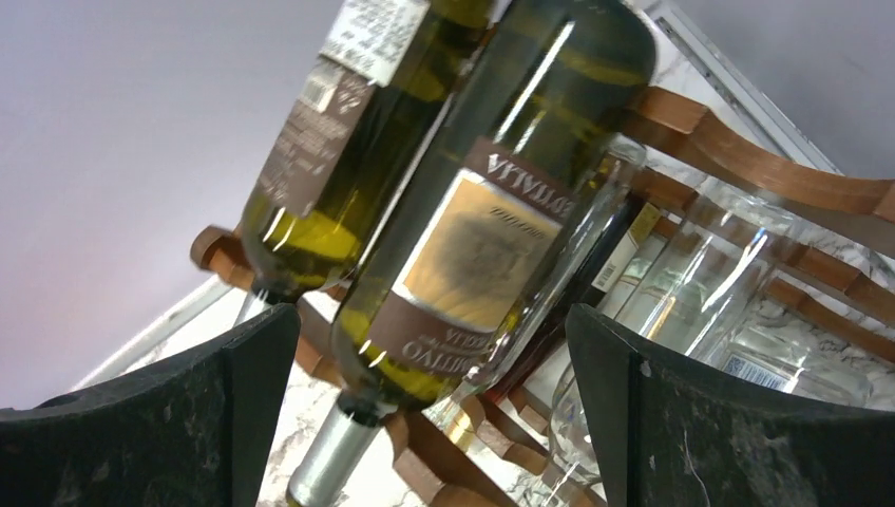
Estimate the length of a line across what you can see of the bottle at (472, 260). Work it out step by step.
True size ≈ 6.9 cm
Opposite edges: (391, 214), (522, 288)
Size in pixels = √((522 - 391)² + (288 - 214)²) = 150 px
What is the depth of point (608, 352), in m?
0.113
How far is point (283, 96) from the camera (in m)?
0.466
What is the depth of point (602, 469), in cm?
11.8
